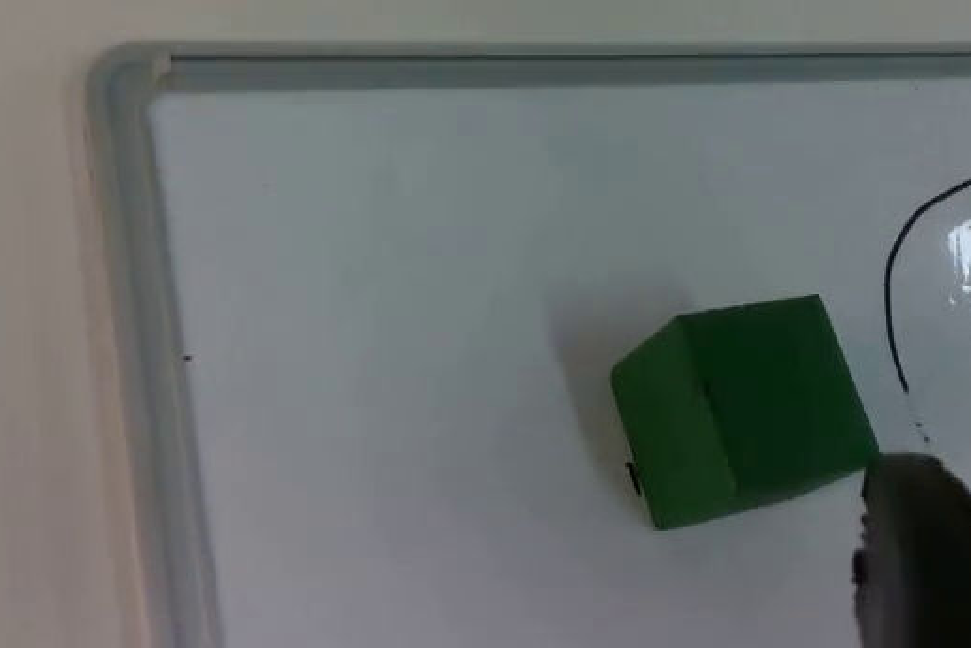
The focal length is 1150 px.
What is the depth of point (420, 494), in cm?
31.4
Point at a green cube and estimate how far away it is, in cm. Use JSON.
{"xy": [744, 407], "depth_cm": 29.9}
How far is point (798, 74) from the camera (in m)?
0.44
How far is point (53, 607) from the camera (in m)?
0.27
